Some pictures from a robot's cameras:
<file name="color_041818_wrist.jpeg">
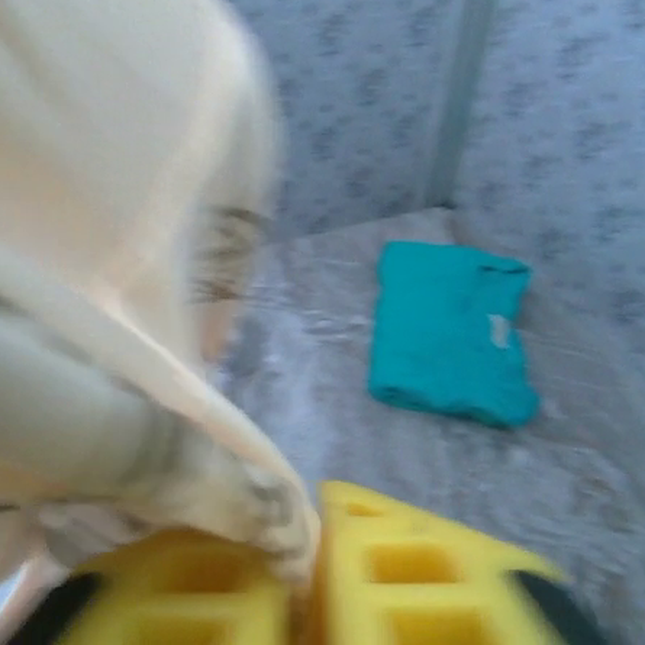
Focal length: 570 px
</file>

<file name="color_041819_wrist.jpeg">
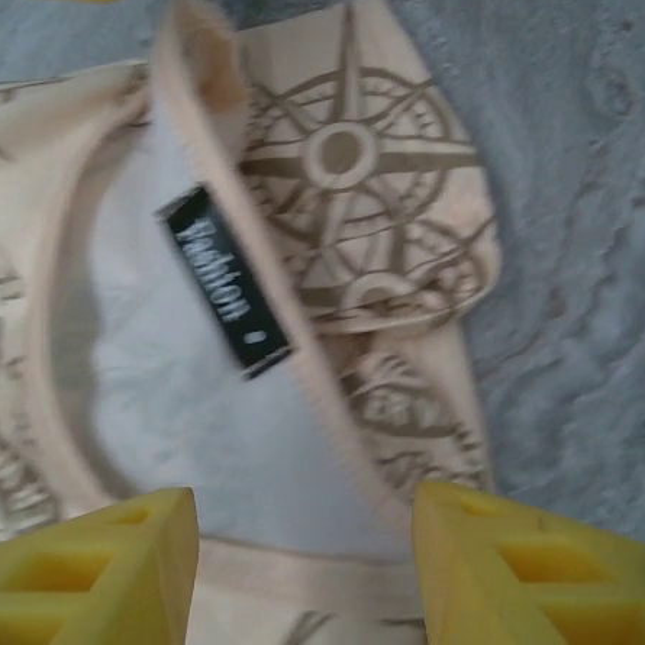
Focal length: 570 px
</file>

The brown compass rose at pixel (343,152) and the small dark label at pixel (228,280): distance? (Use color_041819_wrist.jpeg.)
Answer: Just about 6.3 cm.
